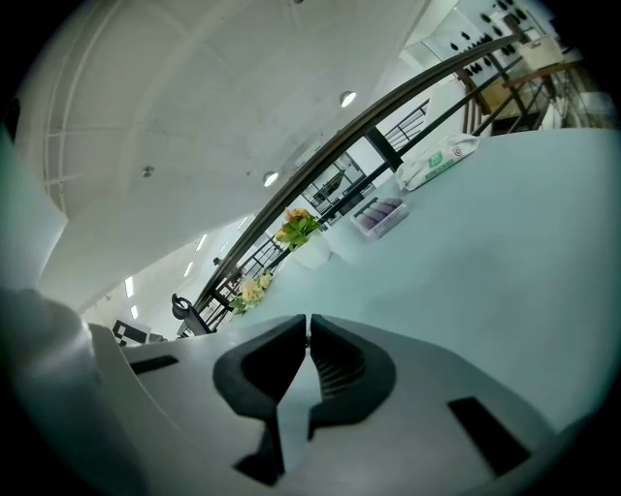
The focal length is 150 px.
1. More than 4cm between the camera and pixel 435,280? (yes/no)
Yes
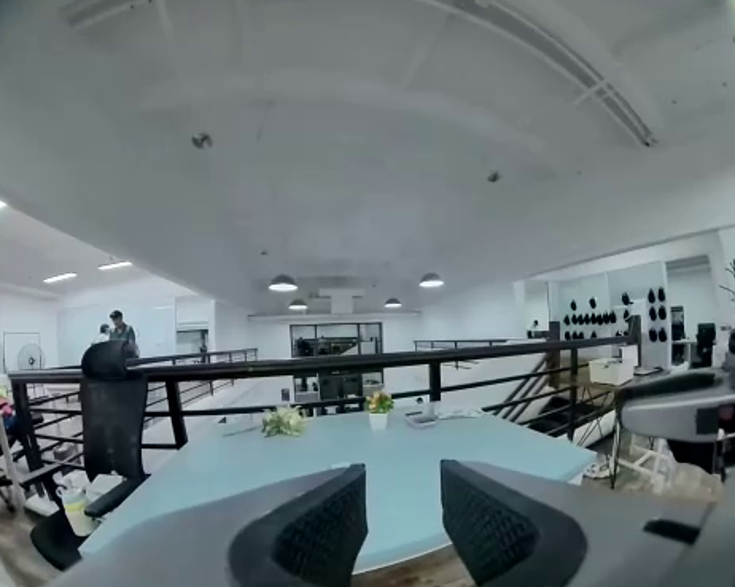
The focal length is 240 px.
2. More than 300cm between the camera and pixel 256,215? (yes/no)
Yes
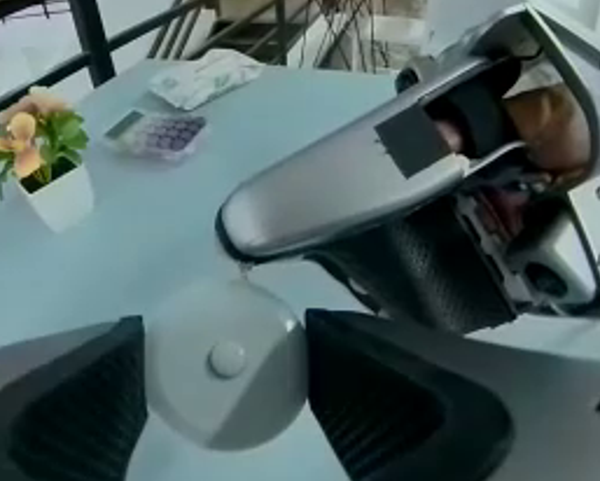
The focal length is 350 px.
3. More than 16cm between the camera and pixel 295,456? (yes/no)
Yes
